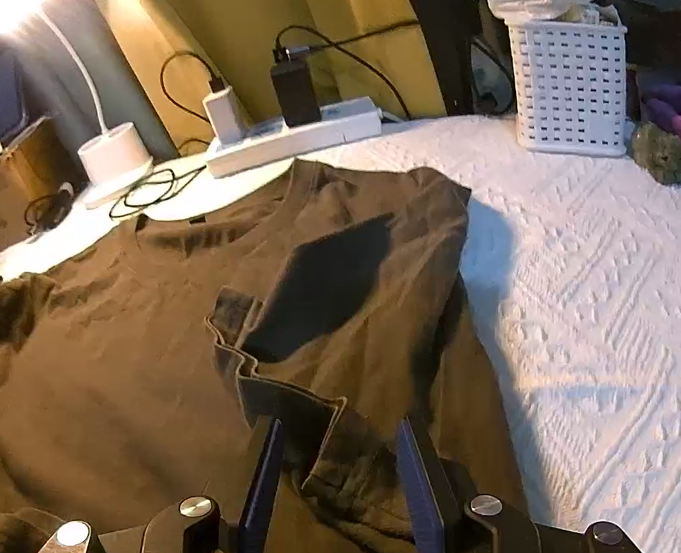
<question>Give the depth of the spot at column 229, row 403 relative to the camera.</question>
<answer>7.3 in</answer>
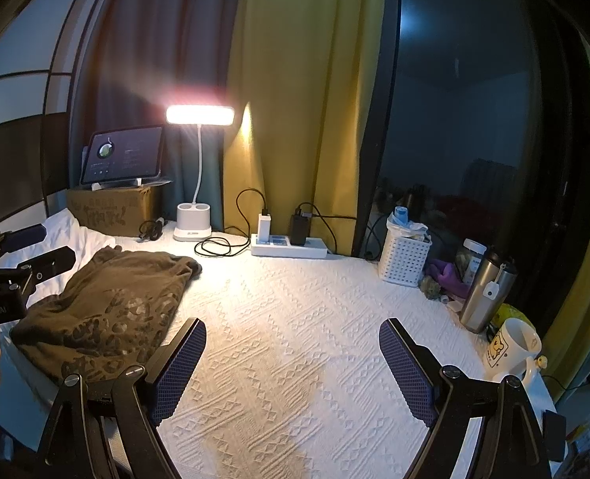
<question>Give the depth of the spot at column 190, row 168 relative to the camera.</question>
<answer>23.0 in</answer>
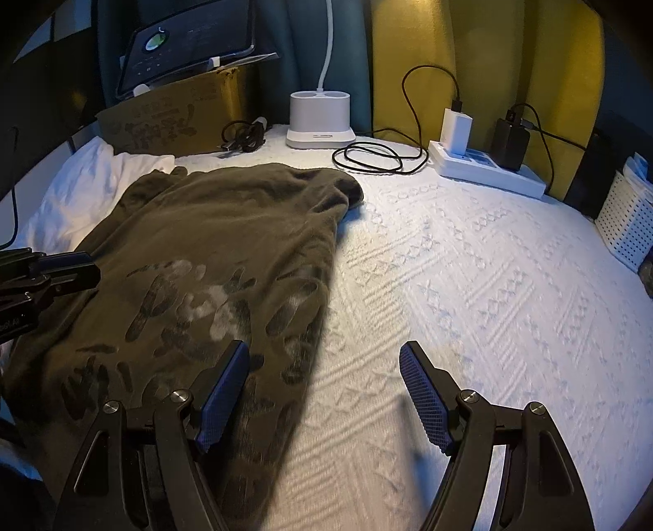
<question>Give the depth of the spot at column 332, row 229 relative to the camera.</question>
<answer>7.0 in</answer>
